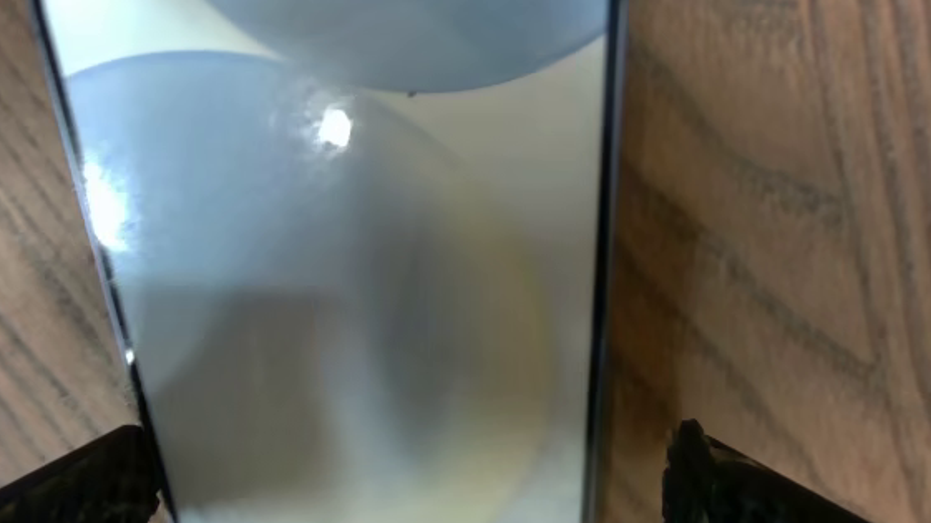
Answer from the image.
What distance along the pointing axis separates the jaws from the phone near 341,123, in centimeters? 0.8 cm.
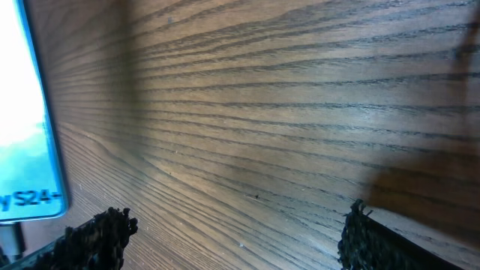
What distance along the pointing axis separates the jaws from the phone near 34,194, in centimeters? 4.5 cm.
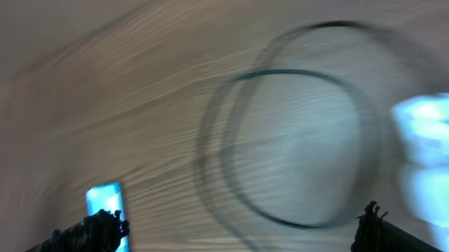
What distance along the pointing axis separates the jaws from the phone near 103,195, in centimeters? 25.6 cm.
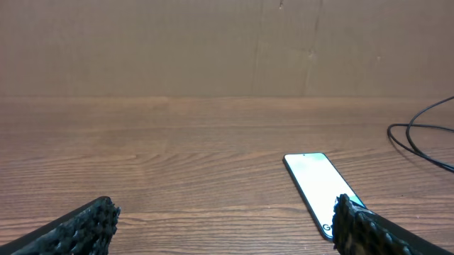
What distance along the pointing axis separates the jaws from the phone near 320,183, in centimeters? 19.7 cm.
